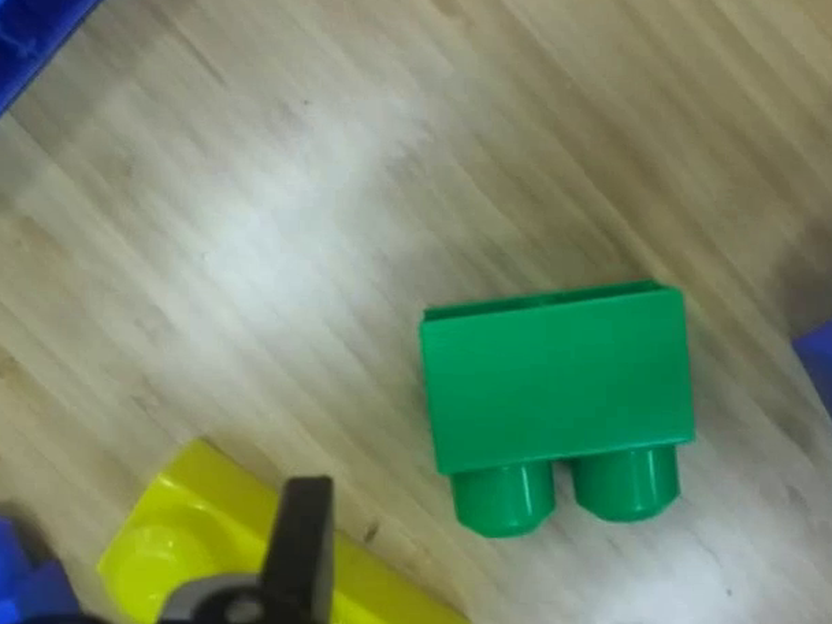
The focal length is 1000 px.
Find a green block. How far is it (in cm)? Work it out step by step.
Position in the image: (556, 366)
Opposite edges: (432, 426), (691, 394)
Apparent size = √((691 - 432)² + (426 - 394)²) = 261 px
Real size ≈ 6.1 cm
Depth = focal length · real size / apparent size = 1000 · 6.1 / 261 = 23.4 cm
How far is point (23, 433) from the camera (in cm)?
28.9
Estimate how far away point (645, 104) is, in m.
0.26
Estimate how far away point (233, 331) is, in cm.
27.9
